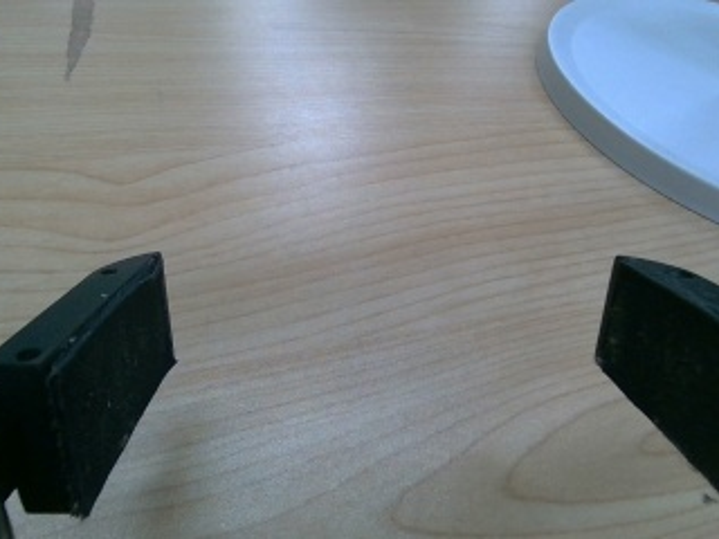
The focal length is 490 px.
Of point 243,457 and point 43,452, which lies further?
point 243,457

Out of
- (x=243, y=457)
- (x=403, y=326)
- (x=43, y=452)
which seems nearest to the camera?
(x=43, y=452)

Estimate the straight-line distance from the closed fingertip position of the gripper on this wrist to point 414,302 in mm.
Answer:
32

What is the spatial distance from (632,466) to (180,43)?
9.01 inches

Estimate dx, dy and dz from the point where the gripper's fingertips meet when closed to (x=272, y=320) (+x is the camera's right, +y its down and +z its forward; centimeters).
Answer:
(-2.7, 0.6, 1.8)

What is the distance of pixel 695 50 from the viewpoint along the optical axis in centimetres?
26.1

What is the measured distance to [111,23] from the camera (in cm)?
21.8

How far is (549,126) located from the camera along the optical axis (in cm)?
21.3

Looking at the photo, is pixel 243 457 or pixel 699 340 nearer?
pixel 699 340

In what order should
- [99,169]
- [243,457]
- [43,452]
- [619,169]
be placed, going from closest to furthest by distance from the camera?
1. [43,452]
2. [243,457]
3. [99,169]
4. [619,169]

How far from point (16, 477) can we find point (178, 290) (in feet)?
0.252

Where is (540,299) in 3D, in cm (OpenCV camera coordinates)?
(5.5, 0.9, 15.1)

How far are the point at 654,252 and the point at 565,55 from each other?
11.3cm

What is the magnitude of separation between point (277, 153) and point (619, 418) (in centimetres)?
13.4

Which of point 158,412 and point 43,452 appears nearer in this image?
point 43,452

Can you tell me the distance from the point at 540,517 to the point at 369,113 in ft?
0.504

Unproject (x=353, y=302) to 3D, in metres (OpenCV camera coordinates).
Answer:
(-0.002, 0.009, 0.140)

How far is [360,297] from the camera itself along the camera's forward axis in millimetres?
141

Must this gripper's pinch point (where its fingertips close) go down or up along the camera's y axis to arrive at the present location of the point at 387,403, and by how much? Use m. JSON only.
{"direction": "down", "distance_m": 0.026}

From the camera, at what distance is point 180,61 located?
0.205m

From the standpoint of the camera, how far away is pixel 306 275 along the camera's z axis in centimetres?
14.3

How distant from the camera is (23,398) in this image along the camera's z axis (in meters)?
0.056

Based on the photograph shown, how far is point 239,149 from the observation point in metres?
0.174

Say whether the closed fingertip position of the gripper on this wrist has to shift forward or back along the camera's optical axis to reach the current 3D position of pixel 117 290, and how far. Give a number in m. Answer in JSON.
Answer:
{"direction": "back", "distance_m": 0.040}

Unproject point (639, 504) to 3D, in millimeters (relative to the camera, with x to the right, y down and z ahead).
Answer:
(65, 55, 116)

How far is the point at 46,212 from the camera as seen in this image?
14.3cm

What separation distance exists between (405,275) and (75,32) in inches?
7.33
